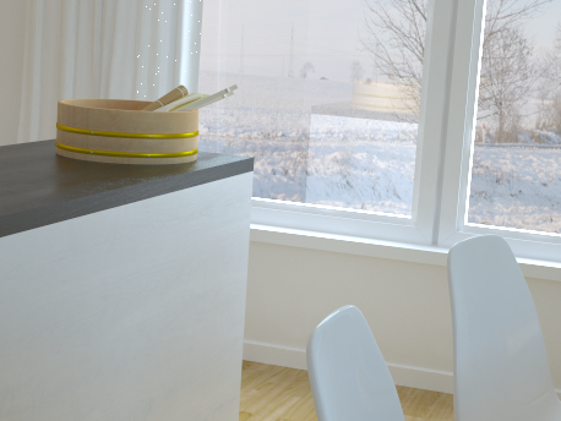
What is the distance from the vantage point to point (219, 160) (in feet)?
9.86

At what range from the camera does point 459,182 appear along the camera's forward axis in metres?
4.04

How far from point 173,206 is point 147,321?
0.29 metres

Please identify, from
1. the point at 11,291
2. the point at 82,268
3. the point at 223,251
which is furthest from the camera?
the point at 223,251

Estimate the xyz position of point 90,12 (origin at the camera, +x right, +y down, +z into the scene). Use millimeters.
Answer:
(-748, -782, 4340)

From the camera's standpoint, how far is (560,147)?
12.8 feet

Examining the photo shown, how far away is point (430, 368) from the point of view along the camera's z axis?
411cm

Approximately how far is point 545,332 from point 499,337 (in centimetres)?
160

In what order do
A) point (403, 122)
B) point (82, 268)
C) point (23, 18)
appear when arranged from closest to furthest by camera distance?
point (82, 268)
point (403, 122)
point (23, 18)

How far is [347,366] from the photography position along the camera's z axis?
1697mm

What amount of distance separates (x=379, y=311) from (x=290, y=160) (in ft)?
2.27

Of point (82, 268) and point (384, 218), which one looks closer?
point (82, 268)

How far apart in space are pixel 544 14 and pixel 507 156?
0.54 m

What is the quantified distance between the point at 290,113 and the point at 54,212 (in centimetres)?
218

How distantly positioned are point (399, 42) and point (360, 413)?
2561 millimetres

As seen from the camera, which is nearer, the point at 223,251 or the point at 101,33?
the point at 223,251

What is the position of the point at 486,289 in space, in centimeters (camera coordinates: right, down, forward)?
(46, 18, 240)

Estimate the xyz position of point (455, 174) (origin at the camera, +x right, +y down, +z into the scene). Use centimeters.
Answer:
(66, -14, 404)

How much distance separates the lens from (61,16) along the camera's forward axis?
4.37 m

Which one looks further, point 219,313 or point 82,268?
point 219,313

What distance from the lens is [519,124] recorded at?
3.96m

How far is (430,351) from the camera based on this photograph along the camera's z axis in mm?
4102

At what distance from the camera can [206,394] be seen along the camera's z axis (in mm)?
3013
